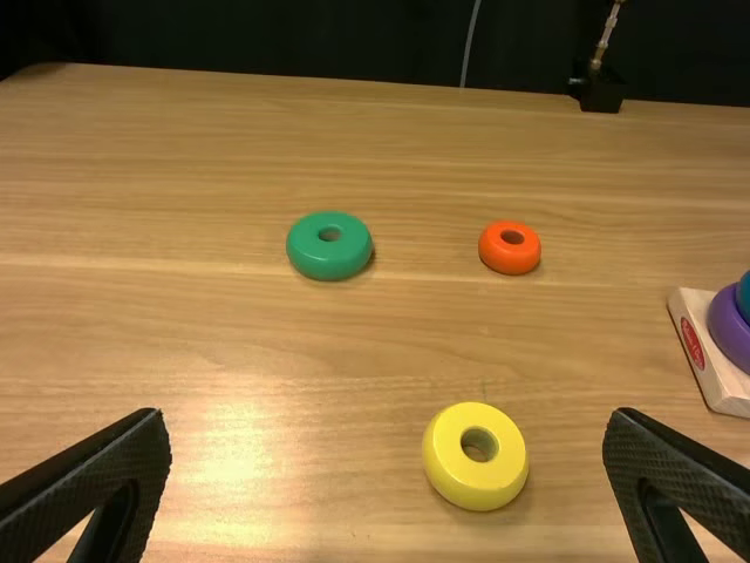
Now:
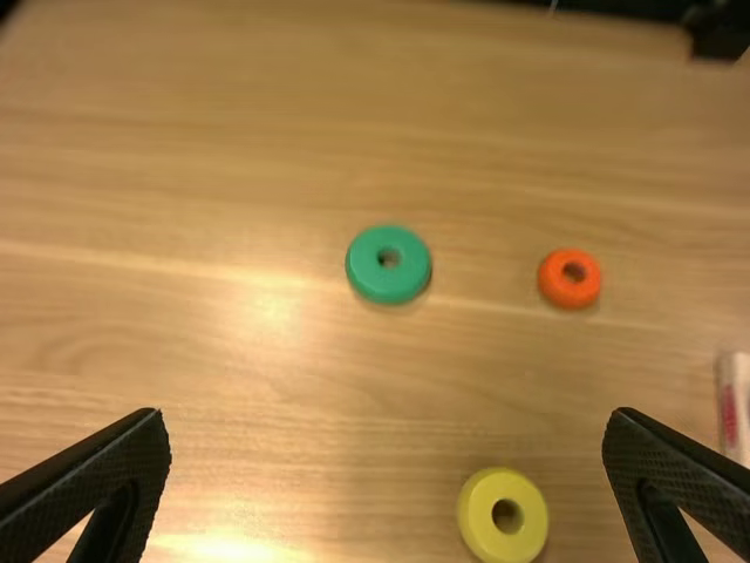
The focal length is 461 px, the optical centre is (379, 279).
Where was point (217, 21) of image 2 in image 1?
[170, 98]
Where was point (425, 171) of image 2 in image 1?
[363, 185]
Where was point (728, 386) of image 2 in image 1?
[682, 318]
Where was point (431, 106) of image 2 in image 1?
[365, 143]
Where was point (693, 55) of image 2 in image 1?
[583, 109]
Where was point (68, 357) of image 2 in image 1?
out of view
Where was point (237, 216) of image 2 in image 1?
[178, 222]
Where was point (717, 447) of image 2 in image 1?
[691, 378]
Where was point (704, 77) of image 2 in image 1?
[596, 121]
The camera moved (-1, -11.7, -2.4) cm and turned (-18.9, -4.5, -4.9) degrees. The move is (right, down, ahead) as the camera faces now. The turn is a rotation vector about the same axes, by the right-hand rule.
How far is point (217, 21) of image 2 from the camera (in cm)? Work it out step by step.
Match in image 1: (170, 98)
Lens distortion: small
With the camera's turn undone = (170, 98) rotated by (18.9, 4.5, 4.9) degrees = (198, -122)
Shift in y = -122 - 21 = -143 px
Pixels from centre = -122 - 279 = -401 px
Depth = (focal length · move down - pixels from centre · move ahead) / shift = (461 · (-11.7) - (-401) · (-2.4)) / (-143) = (-5393.7 - 962.4) / (-143) = -6356.1 / (-143) = 44.4 cm
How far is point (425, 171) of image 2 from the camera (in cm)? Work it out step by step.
Match in image 1: (363, 185)
Lens distortion: small
With the camera's turn undone = (363, 185) rotated by (18.9, 4.5, 4.9) degrees = (416, 9)
Shift in y = 9 - 171 = -162 px
Pixels from centre = 9 - 279 = -270 px
Depth = (focal length · move down - pixels from centre · move ahead) / shift = (461 · (-11.7) - (-270) · (-2.4)) / (-162) = (-5393.7 - 648) / (-162) = -6041.7 / (-162) = 37.3 cm
